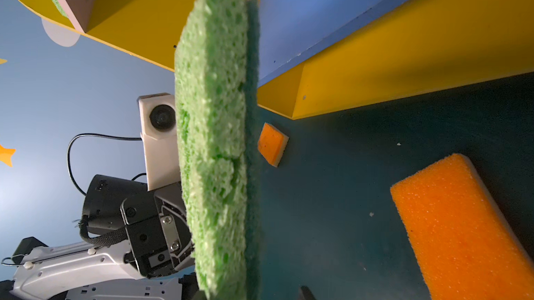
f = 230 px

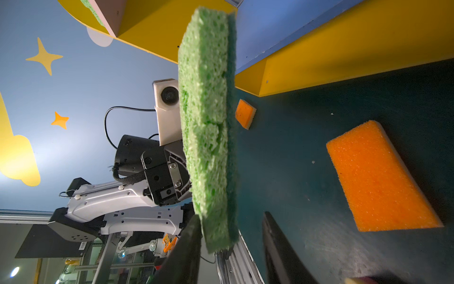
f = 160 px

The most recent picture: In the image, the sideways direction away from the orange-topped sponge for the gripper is left.
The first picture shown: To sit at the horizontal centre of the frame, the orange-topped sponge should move left.
